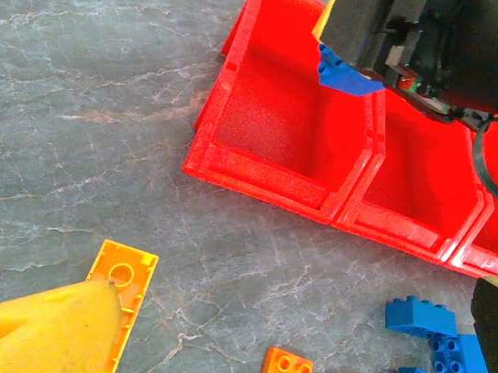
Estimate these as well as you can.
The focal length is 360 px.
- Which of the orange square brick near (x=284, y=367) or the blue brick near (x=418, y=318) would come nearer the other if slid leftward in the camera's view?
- The blue brick.
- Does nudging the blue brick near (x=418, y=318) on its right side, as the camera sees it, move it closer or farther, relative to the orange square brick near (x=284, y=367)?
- Closer.
